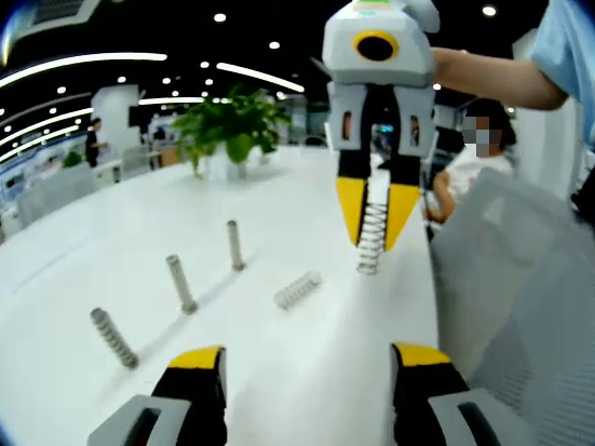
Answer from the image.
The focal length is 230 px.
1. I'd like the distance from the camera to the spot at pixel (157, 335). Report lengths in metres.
0.156m
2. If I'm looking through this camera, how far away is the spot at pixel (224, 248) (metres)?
0.301m
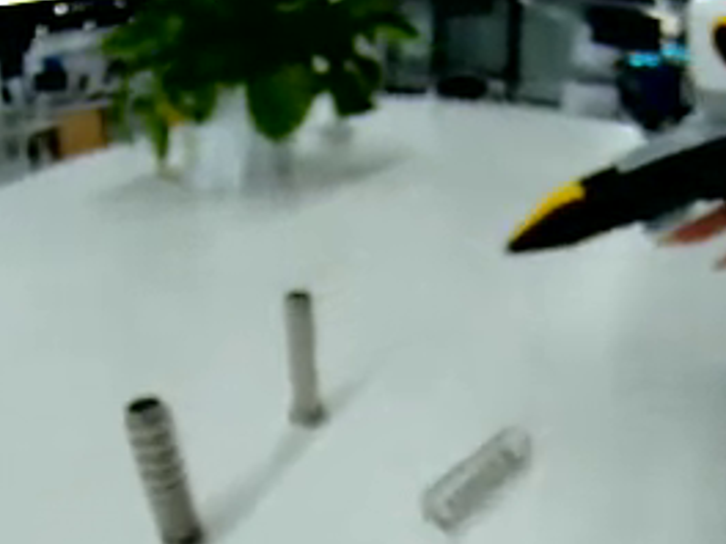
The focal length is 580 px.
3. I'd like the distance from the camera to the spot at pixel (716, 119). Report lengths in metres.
0.241m
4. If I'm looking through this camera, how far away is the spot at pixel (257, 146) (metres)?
0.669m
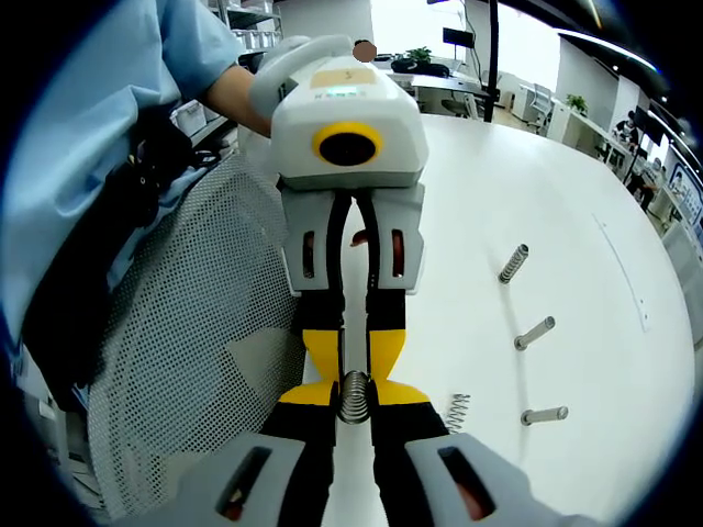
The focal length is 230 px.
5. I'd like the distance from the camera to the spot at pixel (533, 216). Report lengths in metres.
0.300m
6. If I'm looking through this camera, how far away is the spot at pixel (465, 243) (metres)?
0.277m
